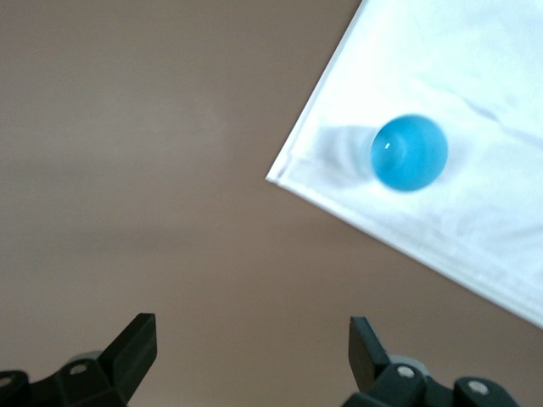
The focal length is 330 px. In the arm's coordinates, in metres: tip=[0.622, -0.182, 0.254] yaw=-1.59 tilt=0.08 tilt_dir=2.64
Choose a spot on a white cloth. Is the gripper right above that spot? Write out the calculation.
White cloth: at (459, 63)
Going straight down, the gripper lands at: (273, 223)
Offset right in the picture ≈ 0.216 m
Offset up in the picture ≈ 0.186 m
Picture right, in the arm's axes = (cos(yaw), sin(yaw)) = (cos(-1.59), sin(-1.59)) = (-0.019, -1.000)
Picture up, in the arm's axes = (-sin(yaw), cos(yaw)) = (1.000, -0.019)
Move = offset right × picture right + offset up × picture up = 0.216 × (-0.019, -1.000) + 0.186 × (1.000, -0.019) = (0.182, -0.220) m
New position = tip + move = (0.622, -0.182) + (0.182, -0.220) = (0.804, -0.402) m
Distance to move = √(0.182² + (-0.220)²) = 0.286 m
Lined up (within 0.02 m)? 0.286 ≥ 0.02, so no
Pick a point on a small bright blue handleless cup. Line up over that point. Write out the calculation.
Small bright blue handleless cup: at (410, 152)
Going straight down, the gripper lands at: (273, 223)
Offset right in the picture ≈ 0.153 m
Offset up in the picture ≈ 0.087 m
Picture right, in the arm's axes = (cos(yaw), sin(yaw)) = (cos(-1.59), sin(-1.59)) = (-0.019, -1.000)
Picture up, in the arm's axes = (-sin(yaw), cos(yaw)) = (1.000, -0.019)
Move = offset right × picture right + offset up × picture up = 0.153 × (-0.019, -1.000) + 0.087 × (1.000, -0.019) = (0.084, -0.155) m
New position = tip + move = (0.622, -0.182) + (0.084, -0.155) = (0.706, -0.337) m
Distance to move = √(0.084² + (-0.155)²) = 0.176 m
Lined up before the move (within 0.02 m)? 0.176 ≥ 0.02, so no
